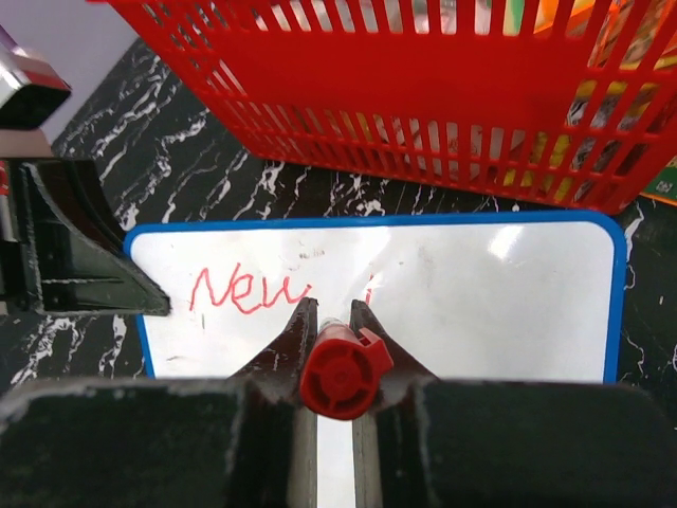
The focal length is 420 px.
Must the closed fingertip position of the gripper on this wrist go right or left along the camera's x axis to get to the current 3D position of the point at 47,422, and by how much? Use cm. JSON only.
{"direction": "left", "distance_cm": 2.1}

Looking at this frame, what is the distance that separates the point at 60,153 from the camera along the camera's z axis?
605 millimetres

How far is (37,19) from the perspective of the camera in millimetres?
595

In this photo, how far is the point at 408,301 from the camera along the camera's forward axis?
0.782 ft

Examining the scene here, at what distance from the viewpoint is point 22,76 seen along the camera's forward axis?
237mm

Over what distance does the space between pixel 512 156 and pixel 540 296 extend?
0.145m

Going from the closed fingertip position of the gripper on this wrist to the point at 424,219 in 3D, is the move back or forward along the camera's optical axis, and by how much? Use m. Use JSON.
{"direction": "forward", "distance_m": 0.075}

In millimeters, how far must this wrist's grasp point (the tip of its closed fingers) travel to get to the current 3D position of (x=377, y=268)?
93

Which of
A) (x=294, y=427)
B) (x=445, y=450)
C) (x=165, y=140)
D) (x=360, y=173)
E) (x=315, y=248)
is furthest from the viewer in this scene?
(x=165, y=140)

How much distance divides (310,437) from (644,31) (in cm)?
24.4

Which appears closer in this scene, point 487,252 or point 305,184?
point 487,252

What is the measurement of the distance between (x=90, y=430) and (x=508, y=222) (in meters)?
0.211

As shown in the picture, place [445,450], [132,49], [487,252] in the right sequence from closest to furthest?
[445,450], [487,252], [132,49]

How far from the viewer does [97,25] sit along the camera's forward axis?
2.175ft

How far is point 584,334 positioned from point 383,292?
108 millimetres

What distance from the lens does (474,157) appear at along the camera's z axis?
1.102ft

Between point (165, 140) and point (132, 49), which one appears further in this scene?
point (132, 49)

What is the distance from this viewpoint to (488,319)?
22.8cm

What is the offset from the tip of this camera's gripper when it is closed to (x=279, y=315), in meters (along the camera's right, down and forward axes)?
(-0.038, 0.017, 0.114)

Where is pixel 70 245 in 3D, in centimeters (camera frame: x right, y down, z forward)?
(-17.6, -0.9, 26.5)

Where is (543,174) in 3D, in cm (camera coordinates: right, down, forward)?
(15.7, -6.6, 32.2)

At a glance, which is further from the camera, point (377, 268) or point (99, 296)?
point (99, 296)

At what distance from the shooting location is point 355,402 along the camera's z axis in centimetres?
7.5

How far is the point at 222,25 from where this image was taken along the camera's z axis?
29.2cm

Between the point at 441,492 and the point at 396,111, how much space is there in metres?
0.314

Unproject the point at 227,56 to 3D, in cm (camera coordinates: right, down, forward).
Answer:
(-8.9, -15.7, 32.0)

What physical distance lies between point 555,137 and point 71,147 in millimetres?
640
